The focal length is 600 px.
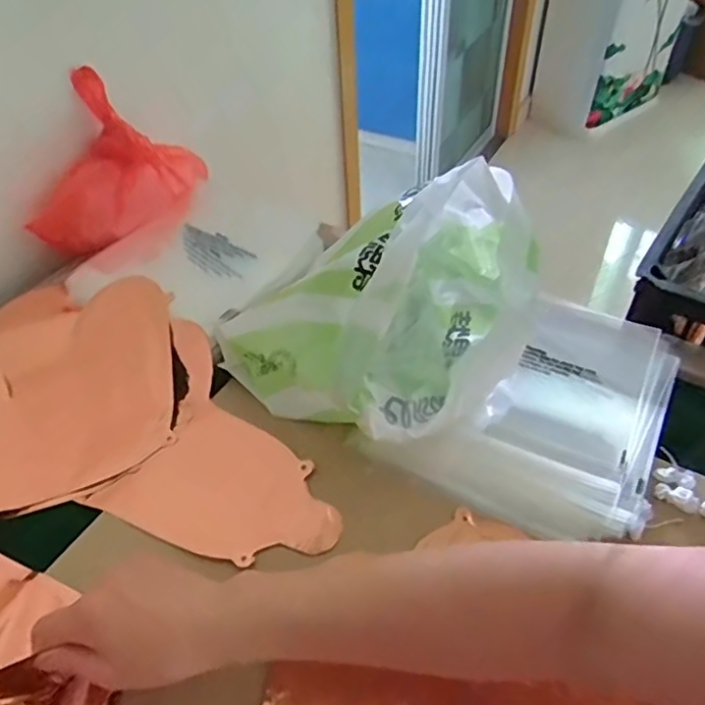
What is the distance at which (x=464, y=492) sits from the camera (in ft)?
1.588

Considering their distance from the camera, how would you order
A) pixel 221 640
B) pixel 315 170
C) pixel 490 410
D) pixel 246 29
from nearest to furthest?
pixel 221 640, pixel 490 410, pixel 246 29, pixel 315 170

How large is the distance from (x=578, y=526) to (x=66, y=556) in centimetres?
39.5

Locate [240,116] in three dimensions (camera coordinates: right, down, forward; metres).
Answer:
(-0.233, -0.489, 1.252)

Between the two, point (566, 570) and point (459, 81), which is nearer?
point (566, 570)

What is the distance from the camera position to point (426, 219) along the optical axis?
45.3 cm

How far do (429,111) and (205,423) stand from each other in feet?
6.140

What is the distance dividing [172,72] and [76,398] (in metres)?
0.846

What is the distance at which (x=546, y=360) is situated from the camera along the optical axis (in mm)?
576

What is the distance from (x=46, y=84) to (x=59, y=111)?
3.4cm

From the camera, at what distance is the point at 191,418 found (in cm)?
55.5

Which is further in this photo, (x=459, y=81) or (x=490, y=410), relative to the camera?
(x=459, y=81)

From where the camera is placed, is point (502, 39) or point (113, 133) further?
point (502, 39)

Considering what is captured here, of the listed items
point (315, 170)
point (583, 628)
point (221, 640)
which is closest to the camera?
point (583, 628)

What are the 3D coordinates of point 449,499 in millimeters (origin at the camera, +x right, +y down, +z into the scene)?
(77, 117, 483)

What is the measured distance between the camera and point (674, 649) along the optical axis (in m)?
0.288

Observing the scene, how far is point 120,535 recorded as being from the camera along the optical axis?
0.473 meters

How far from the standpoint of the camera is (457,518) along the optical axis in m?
0.475

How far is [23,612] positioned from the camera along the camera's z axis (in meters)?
0.416

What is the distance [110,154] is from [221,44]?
1.885ft

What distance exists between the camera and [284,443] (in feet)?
1.730

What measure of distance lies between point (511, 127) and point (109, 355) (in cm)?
253.7

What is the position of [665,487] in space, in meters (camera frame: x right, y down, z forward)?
(0.247, 0.106, 0.476)
